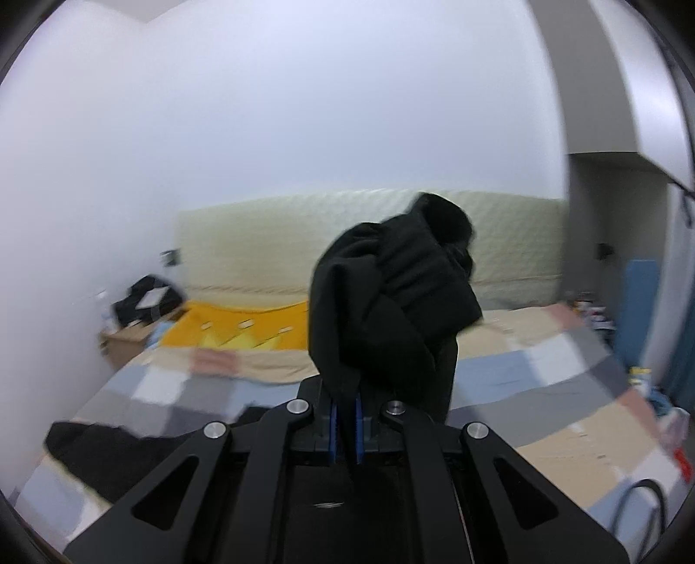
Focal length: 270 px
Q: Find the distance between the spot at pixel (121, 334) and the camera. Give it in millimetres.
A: 920 mm
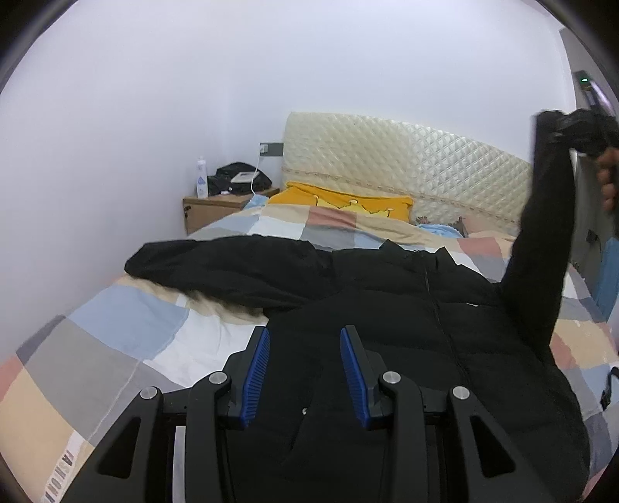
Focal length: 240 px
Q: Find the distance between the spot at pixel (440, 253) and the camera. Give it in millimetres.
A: 591 mm
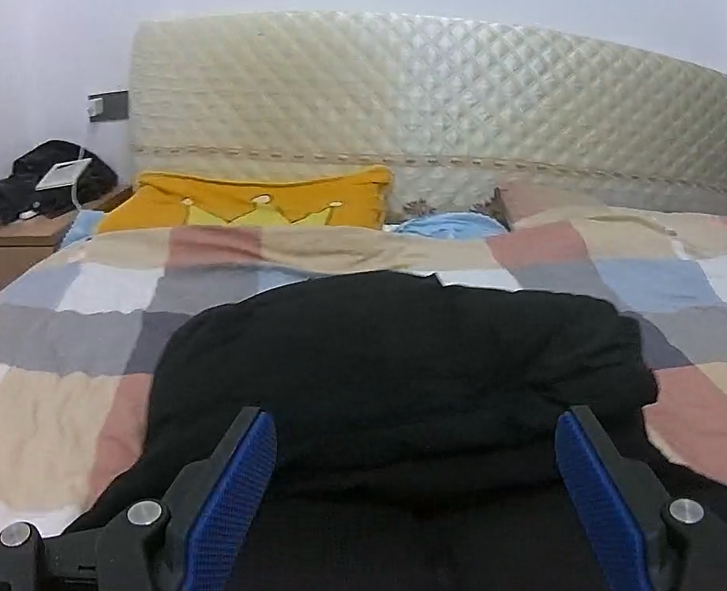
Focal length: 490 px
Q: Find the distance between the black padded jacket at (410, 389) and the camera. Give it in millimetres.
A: 374 mm
